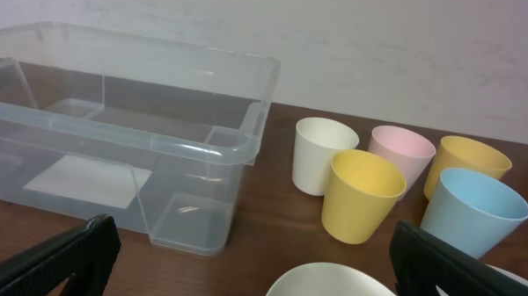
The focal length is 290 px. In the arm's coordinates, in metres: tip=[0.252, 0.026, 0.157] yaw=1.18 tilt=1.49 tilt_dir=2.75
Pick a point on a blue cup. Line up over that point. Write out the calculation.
Blue cup: pixel (476, 212)
Spot straight below the gripper: below the picture
Gap right in the picture ~ 0.211 m
Gap up in the picture ~ 0.128 m
Picture right, in the arm's axes = (cos(yaw), sin(yaw)) = (cos(1.18), sin(1.18)) = (0.381, 0.925)
Picture up, in the arm's axes = (-sin(yaw), cos(yaw)) = (-0.925, 0.381)
Move = gap right * picture right + gap up * picture up = 0.211 * (0.381, 0.925) + 0.128 * (-0.925, 0.381) = (-0.038, 0.244) m
New position = tip + move = (0.252, 0.026) + (-0.038, 0.244) = (0.214, 0.270) m
Length of the move = sqrt((-0.038)**2 + 0.244**2) = 0.247 m
Lined up before moving (within 0.02 m)? 0.247 >= 0.02, so no
